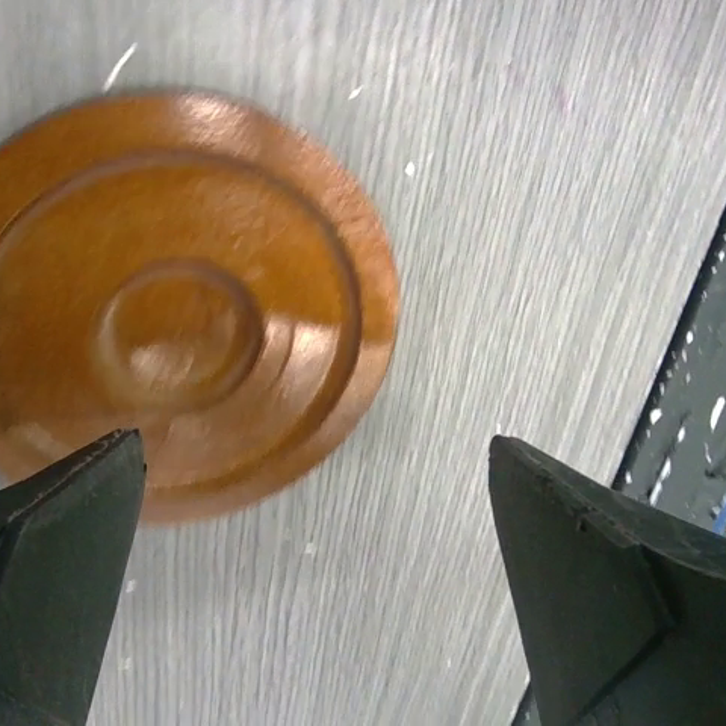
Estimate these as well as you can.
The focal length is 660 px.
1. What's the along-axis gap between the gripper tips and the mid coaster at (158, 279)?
2.9 cm.
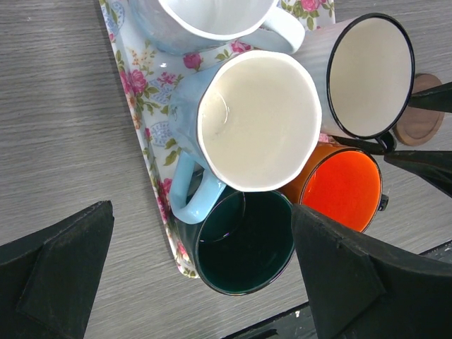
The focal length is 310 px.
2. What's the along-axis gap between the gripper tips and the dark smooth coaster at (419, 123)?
21.2 cm.
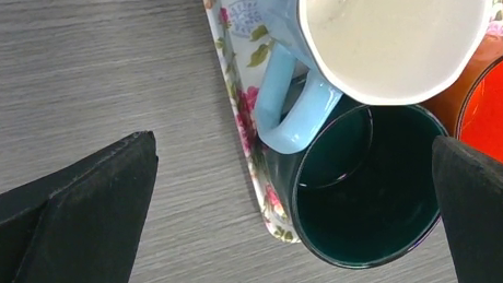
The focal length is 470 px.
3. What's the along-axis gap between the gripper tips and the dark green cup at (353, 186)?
6.3 cm.
